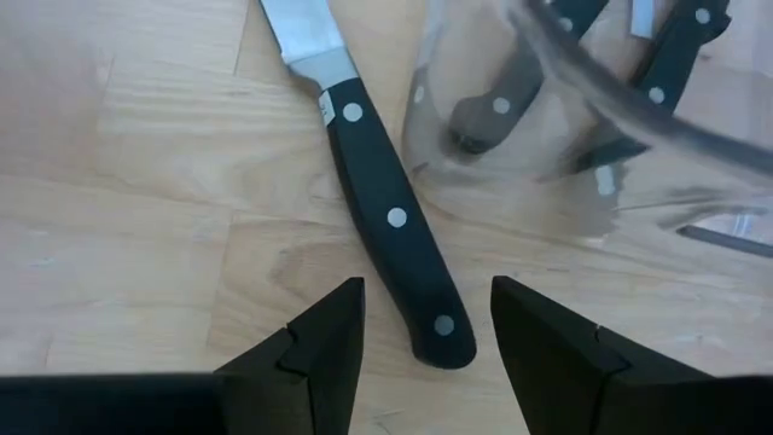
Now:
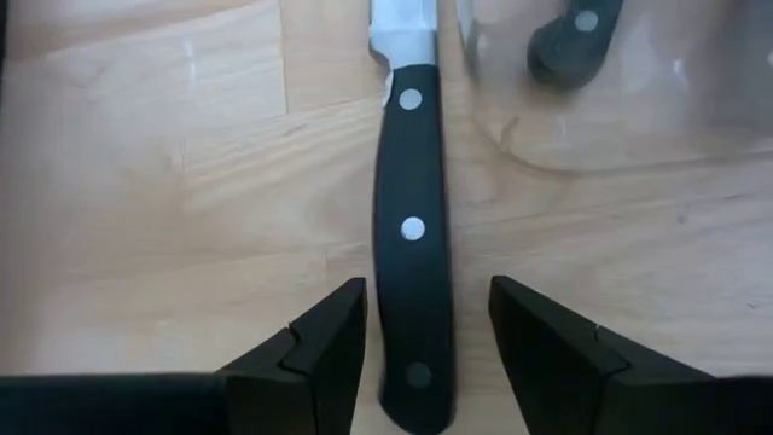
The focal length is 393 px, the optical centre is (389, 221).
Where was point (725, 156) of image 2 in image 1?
[555, 239]
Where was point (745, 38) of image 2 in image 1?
[596, 160]
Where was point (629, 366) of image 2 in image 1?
on the gripper
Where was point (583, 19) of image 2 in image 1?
[499, 103]
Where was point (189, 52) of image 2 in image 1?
out of view
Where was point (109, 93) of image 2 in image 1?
out of view
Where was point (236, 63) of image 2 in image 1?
[195, 3]
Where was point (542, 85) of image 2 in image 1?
[456, 139]
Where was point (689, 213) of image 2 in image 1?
[520, 271]
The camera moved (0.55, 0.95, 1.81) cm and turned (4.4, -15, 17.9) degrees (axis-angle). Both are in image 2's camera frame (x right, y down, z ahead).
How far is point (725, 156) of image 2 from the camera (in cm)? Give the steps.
Match in image 1: (555, 239)
Lens distortion: small
Corrected for the turn = (555, 239) rotated by (-4.4, 15, -17.9) degrees = (696, 196)
Shift in y = 196 - 156 = 40 px
Pixels from centre = 196 - 221 = -25 px
Depth = (focal length · move down - pixels from centre · move ahead) / shift = (393 · 0.95 - (-25) · 1.81) / 40 = (373.35 - (-45.25)) / 40 = 418.6 / 40 = 10.5 cm
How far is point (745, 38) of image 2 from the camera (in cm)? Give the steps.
Match in image 1: (596, 160)
Lens distortion: small
Corrected for the turn = (596, 160) rotated by (-4.4, 15, -17.9) degrees = (713, 93)
Shift in y = 93 - 38 = 55 px
Pixels from centre = 93 - 221 = -128 px
Depth = (focal length · move down - pixels from centre · move ahead) / shift = (393 · 0.95 - (-128) · 1.81) / 55 = (373.35 - (-231.68)) / 55 = 605.03 / 55 = 11.0 cm
